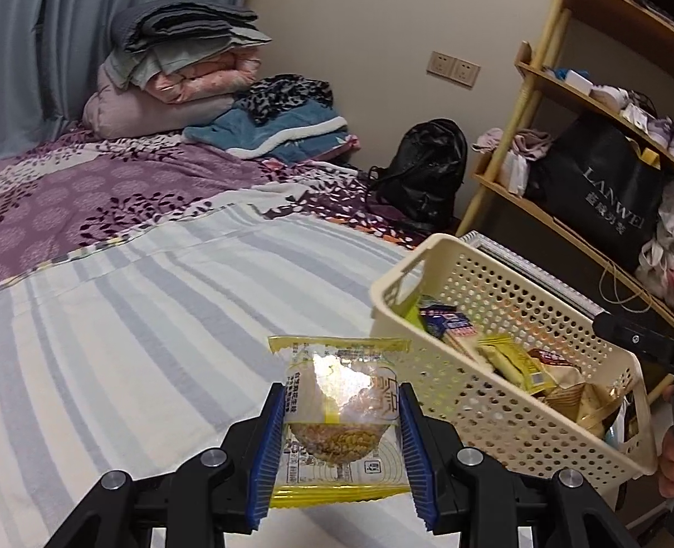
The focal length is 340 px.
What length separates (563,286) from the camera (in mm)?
639

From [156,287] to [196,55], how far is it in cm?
102.9

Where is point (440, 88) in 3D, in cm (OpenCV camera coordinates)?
(34.4, -63.4, 100.0)

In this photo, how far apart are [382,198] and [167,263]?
72.2 centimetres

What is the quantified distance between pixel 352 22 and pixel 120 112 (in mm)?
918

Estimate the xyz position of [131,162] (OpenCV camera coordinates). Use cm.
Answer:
(-60.6, -34.5, 85.0)

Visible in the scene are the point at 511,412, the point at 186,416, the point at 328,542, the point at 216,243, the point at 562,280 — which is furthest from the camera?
the point at 562,280

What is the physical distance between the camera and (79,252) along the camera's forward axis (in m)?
0.484

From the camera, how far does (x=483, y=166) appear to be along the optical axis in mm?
746

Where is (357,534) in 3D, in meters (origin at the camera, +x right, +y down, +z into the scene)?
(0.014, 0.177, 0.184)

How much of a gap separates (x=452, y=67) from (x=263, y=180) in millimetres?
728

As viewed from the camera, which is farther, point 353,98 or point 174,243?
point 353,98

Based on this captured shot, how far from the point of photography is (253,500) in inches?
2.47

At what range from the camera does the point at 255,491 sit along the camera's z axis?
0.066 metres

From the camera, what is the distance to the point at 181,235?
591 mm

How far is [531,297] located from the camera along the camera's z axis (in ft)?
1.126

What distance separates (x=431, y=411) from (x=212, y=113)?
129.3 centimetres

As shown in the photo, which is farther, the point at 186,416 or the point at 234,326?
the point at 234,326

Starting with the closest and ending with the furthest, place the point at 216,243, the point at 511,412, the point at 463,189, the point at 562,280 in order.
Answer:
the point at 511,412 → the point at 216,243 → the point at 562,280 → the point at 463,189

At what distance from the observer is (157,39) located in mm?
821

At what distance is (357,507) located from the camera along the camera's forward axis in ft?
0.666

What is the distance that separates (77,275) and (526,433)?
614 mm

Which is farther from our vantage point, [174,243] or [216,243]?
[174,243]
